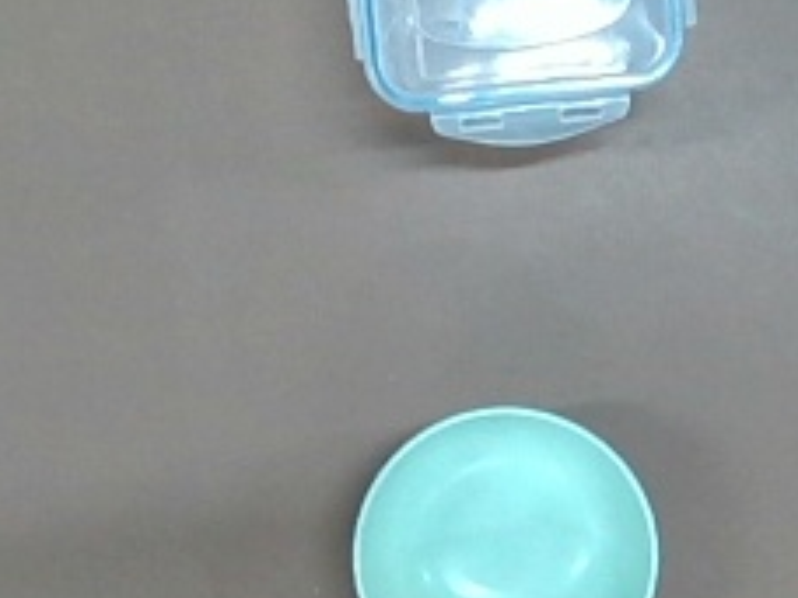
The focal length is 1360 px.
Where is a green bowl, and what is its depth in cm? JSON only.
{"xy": [505, 540], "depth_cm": 63.9}
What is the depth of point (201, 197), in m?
0.62
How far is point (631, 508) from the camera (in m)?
0.62
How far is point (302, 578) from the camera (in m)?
0.65
